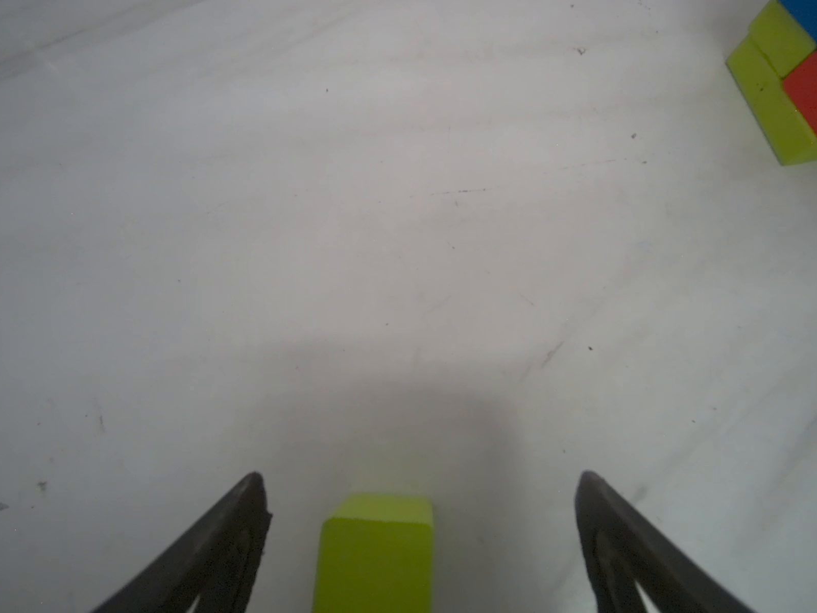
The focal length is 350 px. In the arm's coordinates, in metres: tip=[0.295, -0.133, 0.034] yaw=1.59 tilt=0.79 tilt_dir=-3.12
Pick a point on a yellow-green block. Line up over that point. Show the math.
Yellow-green block: pixel (377, 535)
Spot straight below the gripper: (419, 479)
Error right in the picture ≈ -0.010 m
Error up in the picture ≈ -0.009 m
Picture right, in the arm's axes = (cos(yaw), sin(yaw)) = (cos(1.59), sin(1.59)) = (-0.019, 1.000)
Picture up, in the arm's axes = (-sin(yaw), cos(yaw)) = (-1.000, -0.019)
Move = error right * picture right + error up * picture up = -0.010 * (-0.019, 1.000) + (-0.009) * (-1.000, -0.019) = (0.009, -0.010) m
Target = tip + move = (0.295, -0.133) + (0.009, -0.010) = (0.304, -0.143) m
Length of the move = sqrt(0.009^2 + (-0.010)^2) = 0.013 m
Already lined up (within 0.02 m)? 0.013 < 0.02, so yes
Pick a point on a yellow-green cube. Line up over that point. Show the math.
Yellow-green cube: pixel (779, 34)
Spot straight below the gripper: (419, 479)
Error right in the picture ≈ 0.156 m
Error up in the picture ≈ 0.163 m
Picture right, in the arm's axes = (cos(yaw), sin(yaw)) = (cos(1.59), sin(1.59)) = (-0.019, 1.000)
Picture up, in the arm's axes = (-sin(yaw), cos(yaw)) = (-1.000, -0.019)
Move = error right * picture right + error up * picture up = 0.156 * (-0.019, 1.000) + 0.163 * (-1.000, -0.019) = (-0.166, 0.153) m
Target = tip + move = (0.295, -0.133) + (-0.166, 0.153) = (0.129, 0.020) m
Length of the move = sqrt((-0.166)^2 + 0.153^2) = 0.226 m
Already lined up (within 0.02 m)? 0.226 >= 0.02, so no
